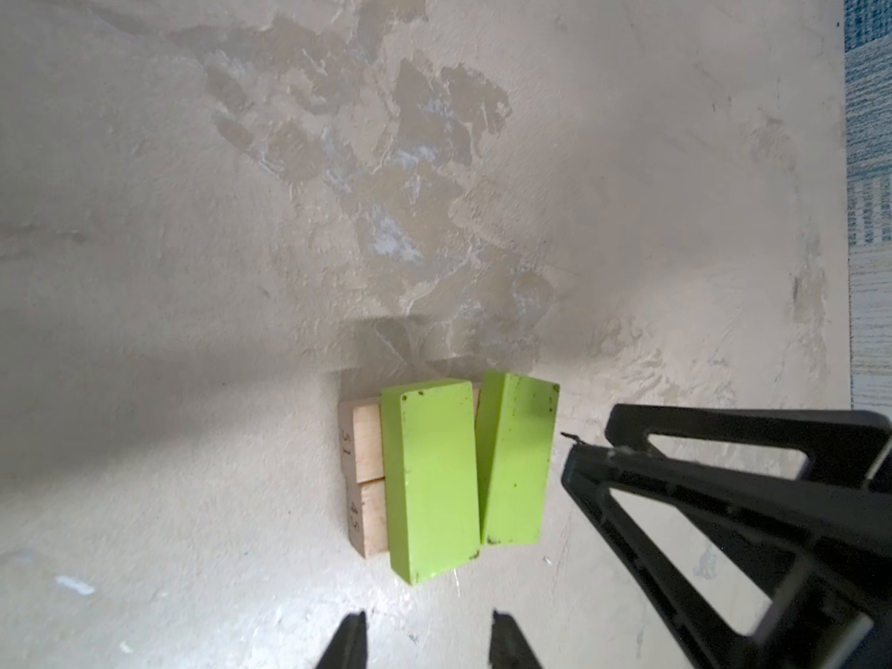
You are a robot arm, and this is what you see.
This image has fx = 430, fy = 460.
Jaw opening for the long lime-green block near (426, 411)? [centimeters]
About 3.2 centimetres, judging by the image.
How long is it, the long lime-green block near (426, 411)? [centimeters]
Probably 6.1 centimetres.
